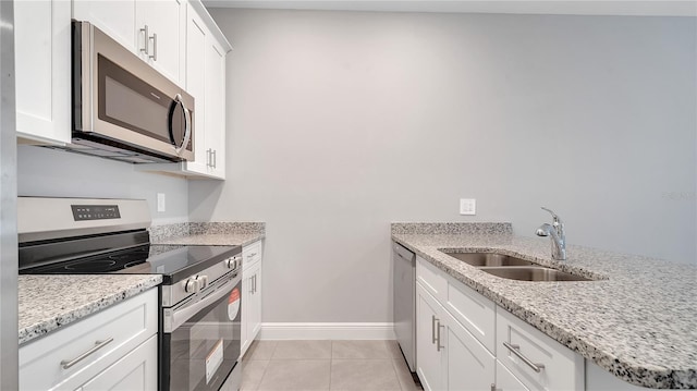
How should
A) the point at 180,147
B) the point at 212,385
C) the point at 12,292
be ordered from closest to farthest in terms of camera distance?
the point at 12,292
the point at 212,385
the point at 180,147

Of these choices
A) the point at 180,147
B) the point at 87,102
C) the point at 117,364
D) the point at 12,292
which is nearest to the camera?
the point at 12,292

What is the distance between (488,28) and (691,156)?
1950mm

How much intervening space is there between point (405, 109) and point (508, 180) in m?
1.01

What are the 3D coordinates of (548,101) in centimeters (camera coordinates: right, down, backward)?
(163, -76, -258)

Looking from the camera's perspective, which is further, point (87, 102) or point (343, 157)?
point (343, 157)

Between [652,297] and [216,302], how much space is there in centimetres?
154

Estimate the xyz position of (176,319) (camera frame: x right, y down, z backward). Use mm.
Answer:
(-590, 427, -1092)

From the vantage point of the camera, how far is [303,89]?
100 inches

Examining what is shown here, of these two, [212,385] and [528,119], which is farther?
[528,119]

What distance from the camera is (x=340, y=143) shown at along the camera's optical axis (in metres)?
2.54

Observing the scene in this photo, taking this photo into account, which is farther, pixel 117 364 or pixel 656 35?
pixel 656 35

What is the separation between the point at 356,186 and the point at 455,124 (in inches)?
37.4

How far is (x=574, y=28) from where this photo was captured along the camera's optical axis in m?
2.59

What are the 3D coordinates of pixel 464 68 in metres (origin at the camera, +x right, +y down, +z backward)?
(0.95, -1.04, -2.59)

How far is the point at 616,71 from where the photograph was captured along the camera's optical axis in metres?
2.60

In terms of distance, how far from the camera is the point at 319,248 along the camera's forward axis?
99.9 inches

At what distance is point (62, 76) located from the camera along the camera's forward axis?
1.00m

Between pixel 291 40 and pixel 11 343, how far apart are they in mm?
2571

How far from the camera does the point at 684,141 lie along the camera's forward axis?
2590 millimetres

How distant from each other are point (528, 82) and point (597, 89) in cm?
56

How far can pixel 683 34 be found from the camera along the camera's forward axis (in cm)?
261

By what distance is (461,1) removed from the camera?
2.44 m
